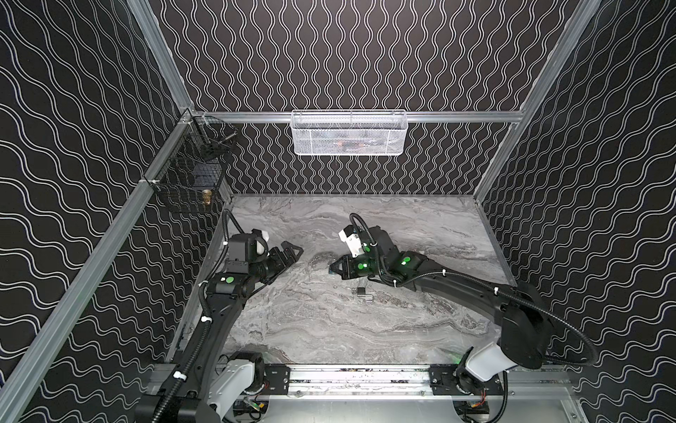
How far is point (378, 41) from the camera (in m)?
0.793
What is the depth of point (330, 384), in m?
0.759
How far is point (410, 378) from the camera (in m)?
0.770
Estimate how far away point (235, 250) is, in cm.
58.9
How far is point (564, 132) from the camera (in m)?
0.778
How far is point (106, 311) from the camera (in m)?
0.614
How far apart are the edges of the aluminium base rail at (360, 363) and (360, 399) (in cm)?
9.2
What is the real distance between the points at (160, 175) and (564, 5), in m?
1.209
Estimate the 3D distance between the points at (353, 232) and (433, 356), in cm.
46.3
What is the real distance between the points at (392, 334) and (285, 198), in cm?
73.2
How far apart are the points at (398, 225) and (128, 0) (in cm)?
108.3
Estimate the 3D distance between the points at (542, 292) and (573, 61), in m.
0.703
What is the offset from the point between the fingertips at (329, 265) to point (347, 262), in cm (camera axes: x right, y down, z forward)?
5.1, -2.5, -9.4
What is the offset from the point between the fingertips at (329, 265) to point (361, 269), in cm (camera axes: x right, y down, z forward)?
8.6, -0.8, -10.0
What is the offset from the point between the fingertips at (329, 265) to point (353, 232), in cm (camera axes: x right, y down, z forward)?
6.7, -10.2, -5.8
